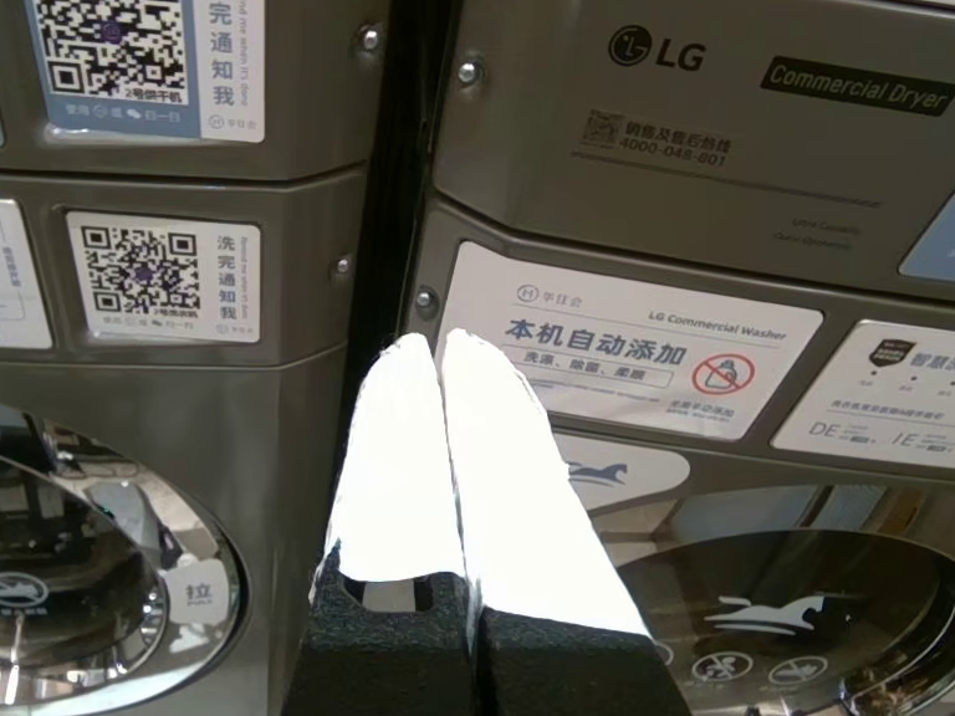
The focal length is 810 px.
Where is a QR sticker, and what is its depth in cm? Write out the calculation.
Position in the image: (111, 8)
Endpoints: (36, 22), (185, 32)
Size in pixels = sqrt((185 - 36)^2 + (32 - 22)^2) = 149 px
Actual size ≈ 6.3 cm
Depth = focal length * actual size / size in pixels = 810 * 6.3 / 149 = 34.2 cm
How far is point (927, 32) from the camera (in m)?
0.315
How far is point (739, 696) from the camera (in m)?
0.809
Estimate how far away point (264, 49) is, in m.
0.357
